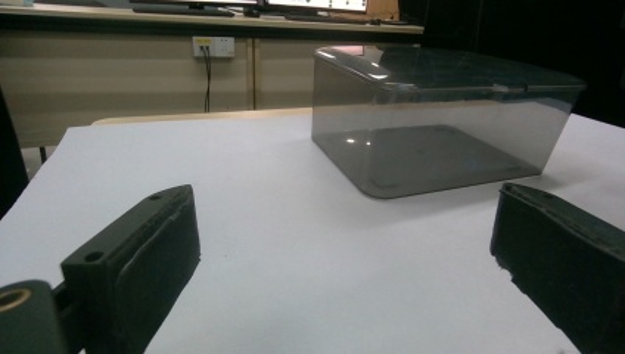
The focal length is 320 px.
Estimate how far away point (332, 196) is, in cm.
28.0
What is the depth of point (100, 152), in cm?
32.7
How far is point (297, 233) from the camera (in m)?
0.233
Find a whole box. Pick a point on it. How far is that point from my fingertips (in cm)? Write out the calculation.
Where the fingertips would meet: at (340, 198), depth ≈ 11.4 cm
Whole box: at (442, 126), depth ≈ 26.0 cm
Forward = object depth − fingertip depth = 26.0 − 11.4 = 14.6 cm
Right of the fingertips ≈ 9.6 cm
Down from the fingertips ≈ -4.9 cm
Distance = √(forward² + right² + down²) = √(14.6² + 9.6² + (-4.9)²) = 18.1 cm
